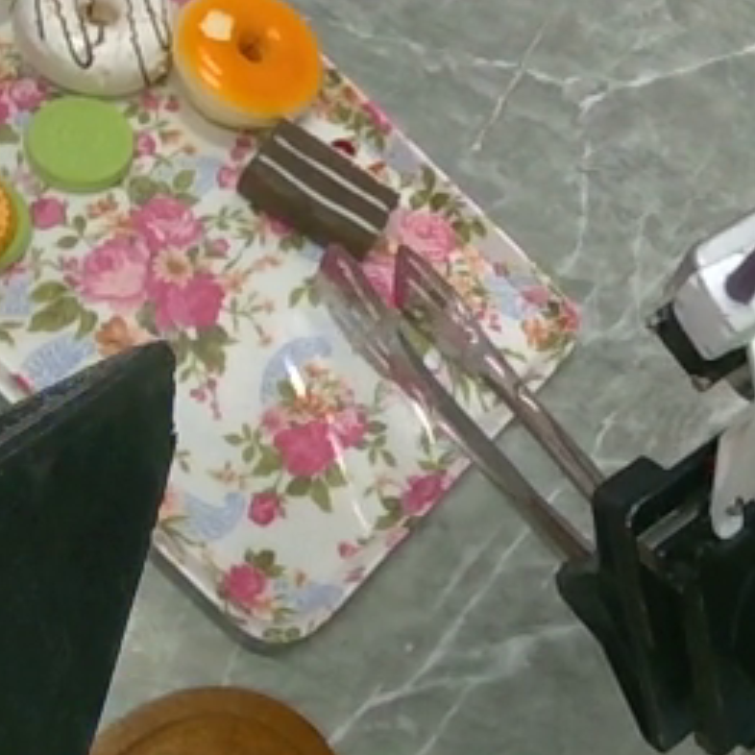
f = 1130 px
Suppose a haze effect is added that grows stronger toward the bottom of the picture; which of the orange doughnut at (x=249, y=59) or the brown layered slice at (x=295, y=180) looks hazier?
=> the brown layered slice
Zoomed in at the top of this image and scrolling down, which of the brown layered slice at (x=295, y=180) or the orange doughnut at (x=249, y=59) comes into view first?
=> the orange doughnut
